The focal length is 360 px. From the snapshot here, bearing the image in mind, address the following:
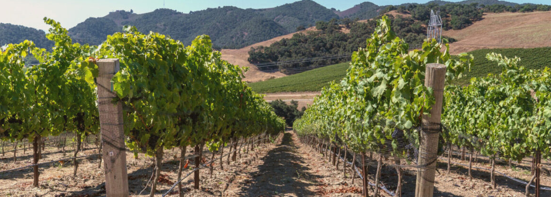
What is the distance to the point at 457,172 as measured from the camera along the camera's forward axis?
39.9 feet

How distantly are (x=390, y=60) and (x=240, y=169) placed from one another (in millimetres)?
8278

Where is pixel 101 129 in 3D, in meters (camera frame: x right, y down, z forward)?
(-1.53, 0.27, 3.13)

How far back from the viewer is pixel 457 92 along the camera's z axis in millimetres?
12421

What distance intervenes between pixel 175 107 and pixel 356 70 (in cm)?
325

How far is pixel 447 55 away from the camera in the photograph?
160 inches

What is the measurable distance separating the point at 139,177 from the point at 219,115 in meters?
3.33

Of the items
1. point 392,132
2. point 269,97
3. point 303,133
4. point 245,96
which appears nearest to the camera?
point 392,132

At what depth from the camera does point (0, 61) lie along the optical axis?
5.81m

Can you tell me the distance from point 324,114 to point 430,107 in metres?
8.74

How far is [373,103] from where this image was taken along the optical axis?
17.7 feet

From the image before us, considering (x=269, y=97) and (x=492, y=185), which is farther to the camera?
(x=269, y=97)

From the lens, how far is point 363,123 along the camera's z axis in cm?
535

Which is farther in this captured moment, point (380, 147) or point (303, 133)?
point (303, 133)

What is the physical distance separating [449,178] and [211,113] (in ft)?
25.2

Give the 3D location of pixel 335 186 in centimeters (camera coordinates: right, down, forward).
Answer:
(146, 214, 869)

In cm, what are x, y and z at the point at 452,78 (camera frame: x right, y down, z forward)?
(190, -21, 382)

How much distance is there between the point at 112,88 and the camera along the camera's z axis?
3208 millimetres

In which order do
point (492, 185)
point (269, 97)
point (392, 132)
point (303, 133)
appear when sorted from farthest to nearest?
point (269, 97) → point (303, 133) → point (492, 185) → point (392, 132)

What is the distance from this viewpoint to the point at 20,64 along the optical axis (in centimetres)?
674

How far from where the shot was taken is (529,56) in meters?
53.5

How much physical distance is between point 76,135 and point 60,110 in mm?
2314
